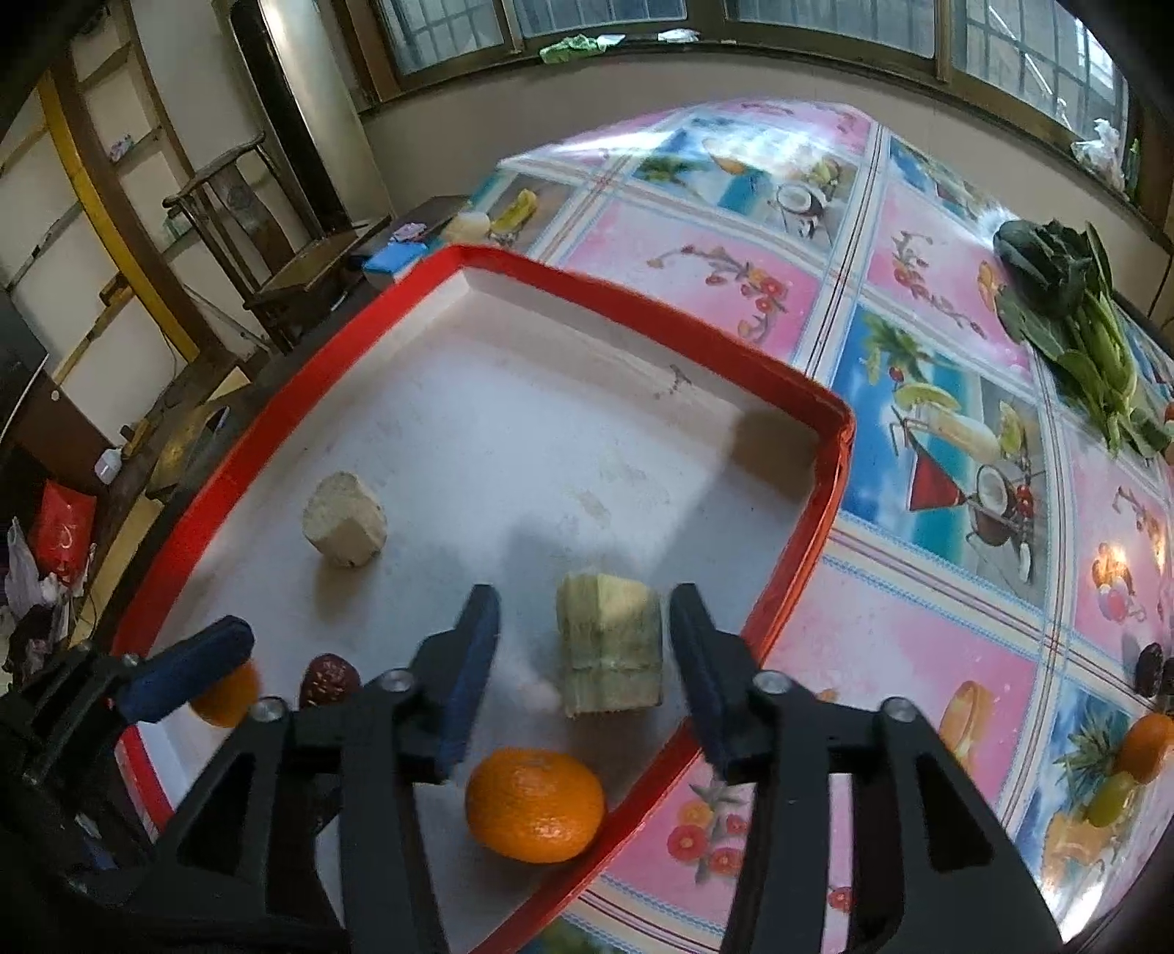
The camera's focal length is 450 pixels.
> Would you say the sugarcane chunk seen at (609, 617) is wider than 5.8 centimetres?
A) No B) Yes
A) No
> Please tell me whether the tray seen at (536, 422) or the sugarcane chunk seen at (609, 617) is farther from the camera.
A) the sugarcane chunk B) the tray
B) the tray
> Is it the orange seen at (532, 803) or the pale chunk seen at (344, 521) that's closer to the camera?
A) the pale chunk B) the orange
B) the orange
